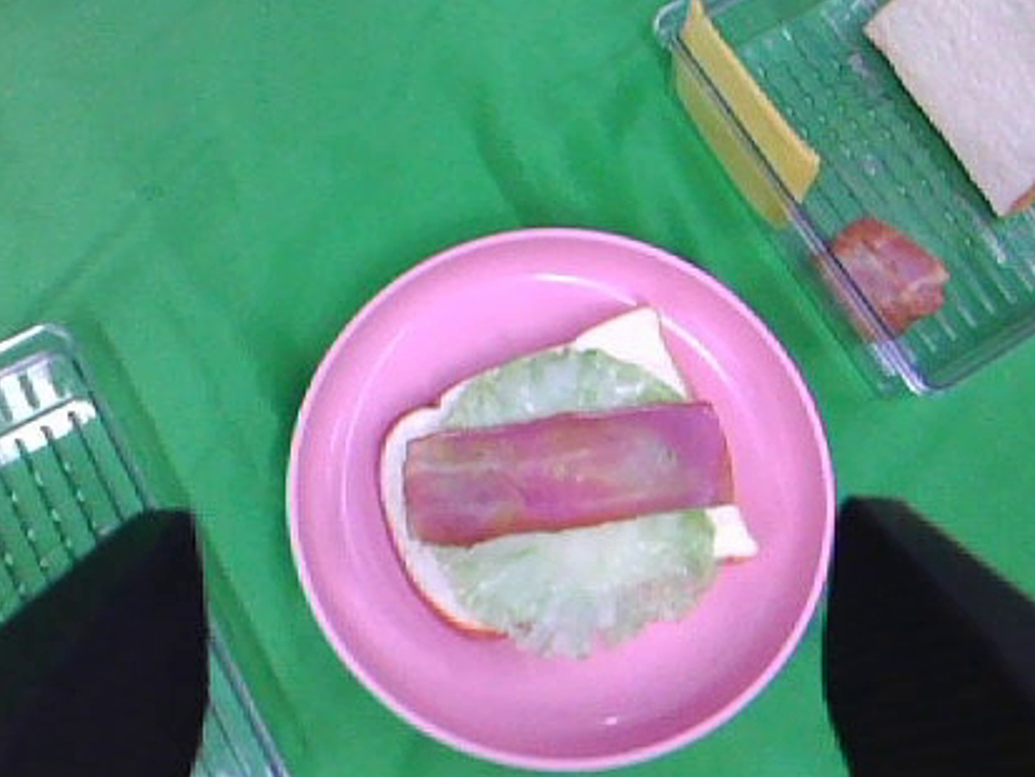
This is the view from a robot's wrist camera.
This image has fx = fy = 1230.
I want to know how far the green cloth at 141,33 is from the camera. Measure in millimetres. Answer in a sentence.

Looking through the camera, the green cloth at 141,33 is about 555 millimetres away.

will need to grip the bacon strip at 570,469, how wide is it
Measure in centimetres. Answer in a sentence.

Width-wise, the bacon strip at 570,469 comes in at 4.3 centimetres.

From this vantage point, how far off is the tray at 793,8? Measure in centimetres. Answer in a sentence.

The distance between the lens and the tray at 793,8 is 58.0 centimetres.

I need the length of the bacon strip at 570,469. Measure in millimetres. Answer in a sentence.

Lengthwise, the bacon strip at 570,469 comes in at around 126 millimetres.

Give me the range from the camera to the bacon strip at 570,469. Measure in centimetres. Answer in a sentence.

The distance from the camera to the bacon strip at 570,469 is 47.5 centimetres.

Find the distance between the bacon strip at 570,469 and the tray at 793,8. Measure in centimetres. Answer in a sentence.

The vector from the bacon strip at 570,469 to the tray at 793,8 has a length of 25.0 centimetres.

